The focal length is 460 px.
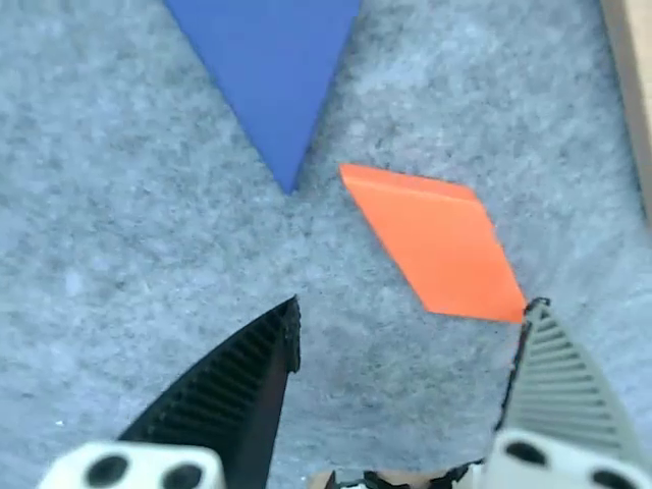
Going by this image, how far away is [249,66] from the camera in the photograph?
0.288 feet

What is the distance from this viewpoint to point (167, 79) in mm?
97

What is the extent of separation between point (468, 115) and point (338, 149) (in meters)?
0.030

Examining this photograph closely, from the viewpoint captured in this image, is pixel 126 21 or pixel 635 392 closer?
pixel 126 21

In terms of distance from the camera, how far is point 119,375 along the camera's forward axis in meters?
0.149

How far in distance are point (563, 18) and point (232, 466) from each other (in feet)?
0.351

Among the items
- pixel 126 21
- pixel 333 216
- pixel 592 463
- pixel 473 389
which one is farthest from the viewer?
pixel 473 389

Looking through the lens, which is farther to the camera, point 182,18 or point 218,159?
point 218,159

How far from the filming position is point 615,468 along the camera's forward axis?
68 mm

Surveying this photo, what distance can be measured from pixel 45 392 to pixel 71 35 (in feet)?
0.382

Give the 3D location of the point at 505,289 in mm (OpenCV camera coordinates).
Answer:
(48, 12, 124)

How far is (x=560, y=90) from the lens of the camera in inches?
4.06

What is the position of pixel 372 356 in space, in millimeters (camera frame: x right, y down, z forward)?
(15, 36, 148)

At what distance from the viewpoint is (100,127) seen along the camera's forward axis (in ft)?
0.335

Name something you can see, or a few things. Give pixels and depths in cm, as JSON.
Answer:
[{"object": "orange parallelogram", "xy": [439, 242], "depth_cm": 11.4}, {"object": "dark blue triangle", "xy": [266, 60], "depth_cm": 8.7}]

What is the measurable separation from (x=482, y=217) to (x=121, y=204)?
87mm

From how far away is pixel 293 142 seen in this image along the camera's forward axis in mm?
97

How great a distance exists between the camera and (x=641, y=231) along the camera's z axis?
0.126 m
